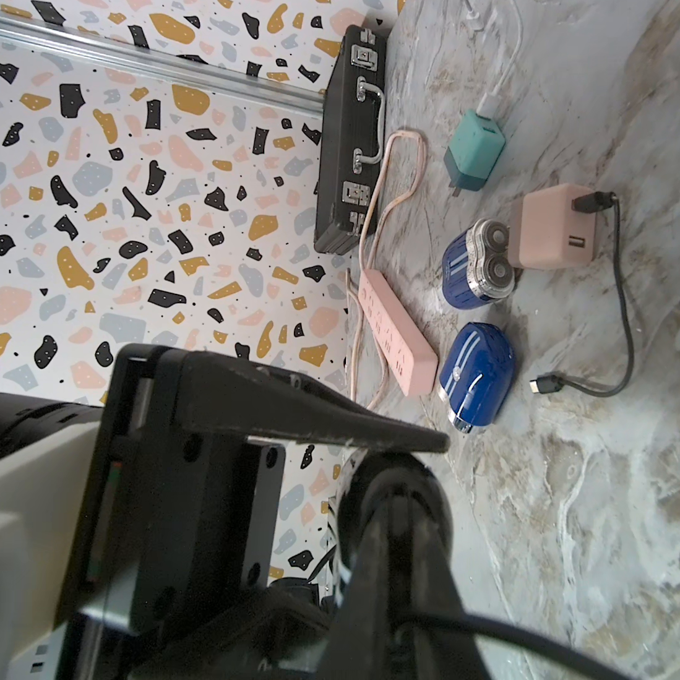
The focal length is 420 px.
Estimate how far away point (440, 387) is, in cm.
31.6
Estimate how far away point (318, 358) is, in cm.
81.8
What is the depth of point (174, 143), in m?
0.76
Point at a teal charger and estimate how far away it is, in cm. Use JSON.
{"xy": [477, 142], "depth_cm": 31.4}
